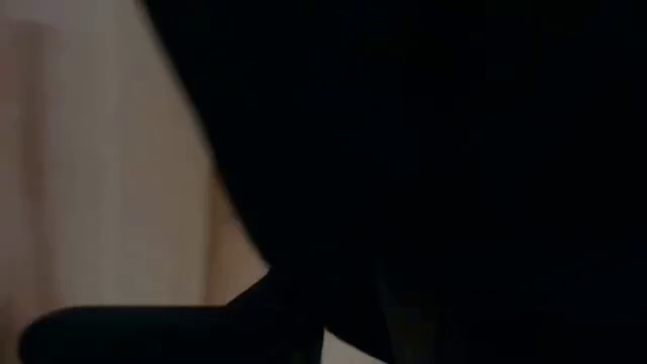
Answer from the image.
Q: How far forward until the jaws are level with the black cloth at (435, 152), in centimeters? A rough figure will do.
A: 4 centimeters
Q: hand lined up w/ the black cloth at (435, 152) to within 2 centimeters?
A: No
